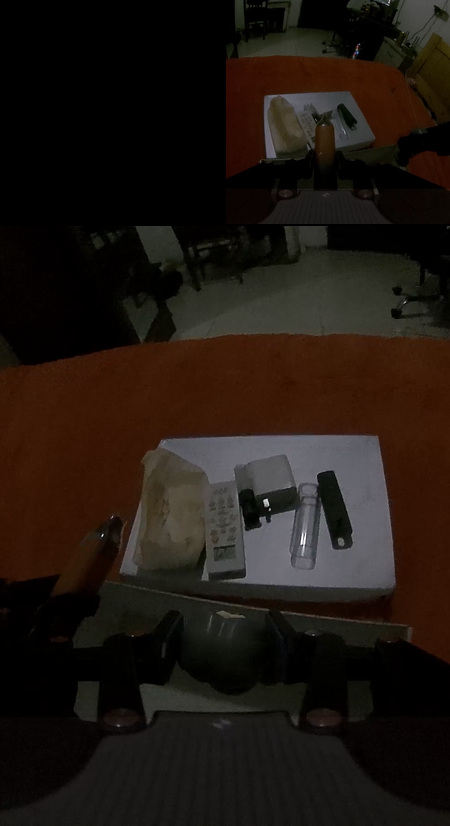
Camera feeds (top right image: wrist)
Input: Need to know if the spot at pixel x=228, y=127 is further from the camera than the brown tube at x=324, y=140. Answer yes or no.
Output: yes
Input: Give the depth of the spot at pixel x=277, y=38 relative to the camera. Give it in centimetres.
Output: Its depth is about 188.7 cm.
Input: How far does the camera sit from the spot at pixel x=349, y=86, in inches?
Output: Estimated at 26.2 in.
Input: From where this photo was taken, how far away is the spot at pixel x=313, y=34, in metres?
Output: The spot at pixel x=313, y=34 sits about 2.299 m away.
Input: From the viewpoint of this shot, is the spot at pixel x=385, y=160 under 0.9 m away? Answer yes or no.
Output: yes
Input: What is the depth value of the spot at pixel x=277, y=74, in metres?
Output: It's 0.584 m away.
